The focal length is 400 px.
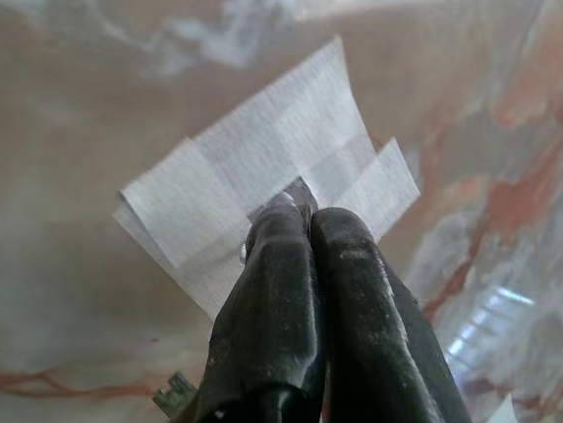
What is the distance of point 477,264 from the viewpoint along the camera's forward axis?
22.2cm

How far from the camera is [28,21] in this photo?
0.091 meters

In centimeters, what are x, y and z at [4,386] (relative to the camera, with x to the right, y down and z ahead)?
(-8.4, 5.3, 11.9)

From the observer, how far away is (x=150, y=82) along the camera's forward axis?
0.361 ft

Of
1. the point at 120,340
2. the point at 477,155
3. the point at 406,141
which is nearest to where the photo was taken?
the point at 120,340

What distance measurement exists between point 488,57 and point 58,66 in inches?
6.67

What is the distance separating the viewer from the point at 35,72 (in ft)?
0.314

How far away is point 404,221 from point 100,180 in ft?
0.423

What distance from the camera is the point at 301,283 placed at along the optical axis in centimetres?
6.3

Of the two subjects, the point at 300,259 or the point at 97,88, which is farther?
the point at 97,88

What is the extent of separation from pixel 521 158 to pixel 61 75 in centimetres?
21.6

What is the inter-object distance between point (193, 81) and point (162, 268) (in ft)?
0.199

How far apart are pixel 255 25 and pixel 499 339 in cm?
24.6

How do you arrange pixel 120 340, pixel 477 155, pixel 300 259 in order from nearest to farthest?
pixel 300 259 → pixel 120 340 → pixel 477 155

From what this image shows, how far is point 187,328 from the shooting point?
14.3 centimetres

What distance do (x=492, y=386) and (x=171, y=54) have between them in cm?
29.0

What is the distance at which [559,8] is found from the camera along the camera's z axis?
0.186 m

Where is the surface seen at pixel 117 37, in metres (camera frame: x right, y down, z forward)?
(-0.043, -0.046, 0.102)

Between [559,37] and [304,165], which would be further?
[559,37]

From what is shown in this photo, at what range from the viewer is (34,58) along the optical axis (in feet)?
0.310

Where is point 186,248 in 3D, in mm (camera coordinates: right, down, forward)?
(-32, 12, 132)

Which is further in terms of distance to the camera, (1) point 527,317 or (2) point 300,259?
(1) point 527,317

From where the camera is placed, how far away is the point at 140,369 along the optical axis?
140 mm
